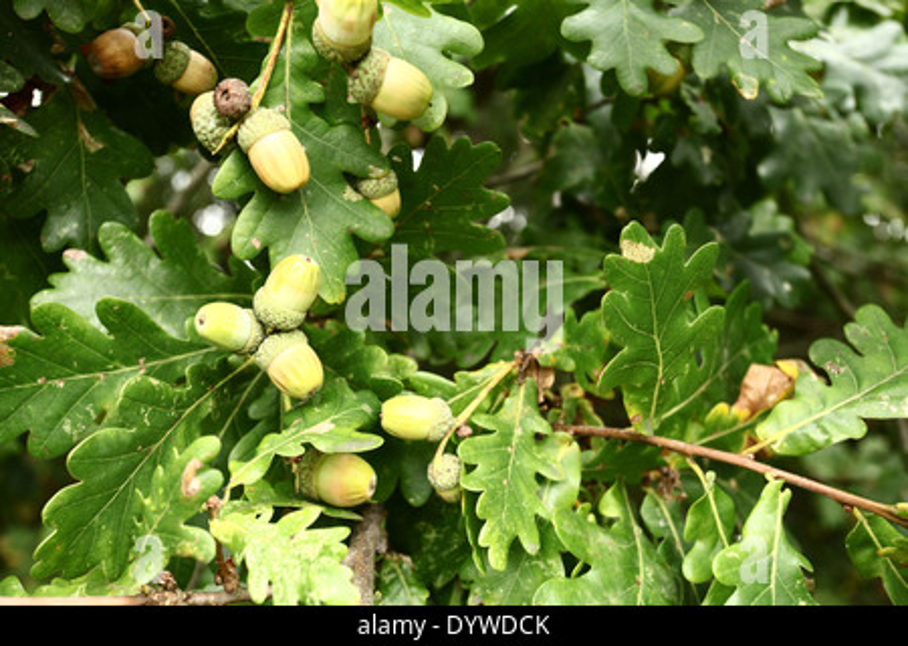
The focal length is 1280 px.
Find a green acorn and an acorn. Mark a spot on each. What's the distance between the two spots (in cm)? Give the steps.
Green acorn: at (390, 85), depth ≈ 40.6 cm
Acorn: at (273, 150), depth ≈ 39.3 cm
Offset in the image plane ≈ 4.2 cm
Depth offset = 40.6 - 39.3 = 1.3 cm
Distance = √(offset in the image plane² + depth offset²) = √(4.2² + 1.3²) = 4.4 cm
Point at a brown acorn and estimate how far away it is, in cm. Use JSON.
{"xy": [114, 53], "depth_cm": 45.3}
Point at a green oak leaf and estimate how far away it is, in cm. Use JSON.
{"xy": [150, 275], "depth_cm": 45.2}
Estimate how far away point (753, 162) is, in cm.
61.8
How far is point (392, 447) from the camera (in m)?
0.432
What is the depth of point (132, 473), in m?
0.408
